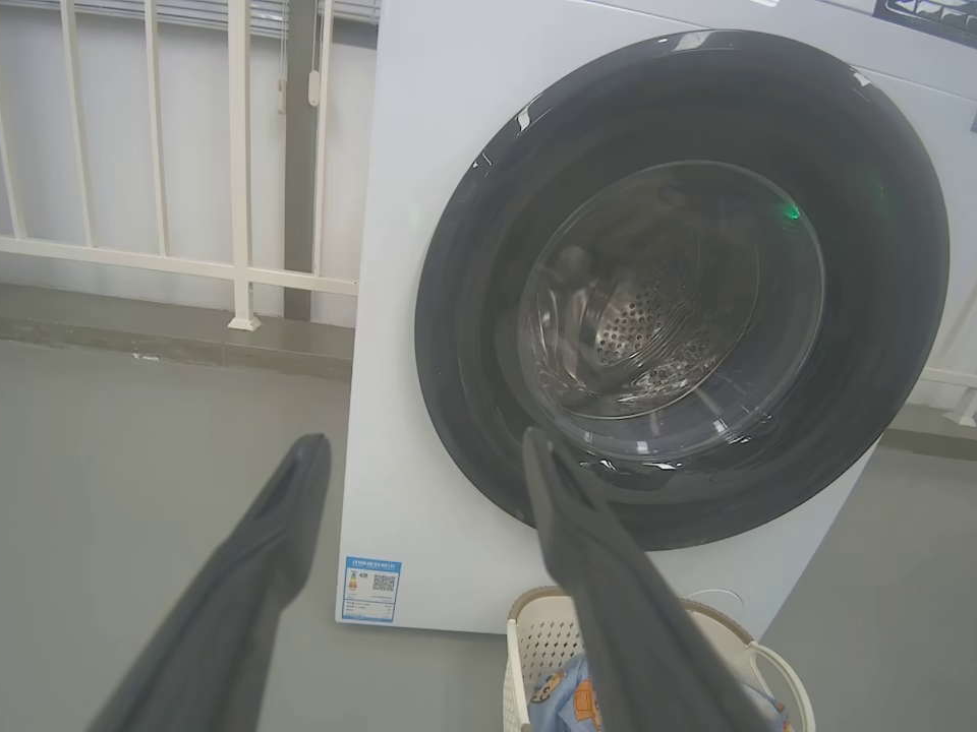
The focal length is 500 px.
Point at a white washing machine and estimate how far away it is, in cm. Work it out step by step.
Pixel: (673, 194)
Endpoints: (360, 284), (937, 329)
Apparent span = √((937 - 360)² + (329 - 284)²) = 579 px
True span ≈ 54.2 cm
Distance from the camera = focal length × true span / apparent span = 500 × 54.2 / 579 = 46.8 cm
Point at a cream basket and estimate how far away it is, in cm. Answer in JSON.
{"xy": [542, 616], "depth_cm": 60.7}
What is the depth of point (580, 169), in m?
0.420
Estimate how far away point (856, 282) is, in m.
0.454
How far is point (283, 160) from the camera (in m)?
1.284
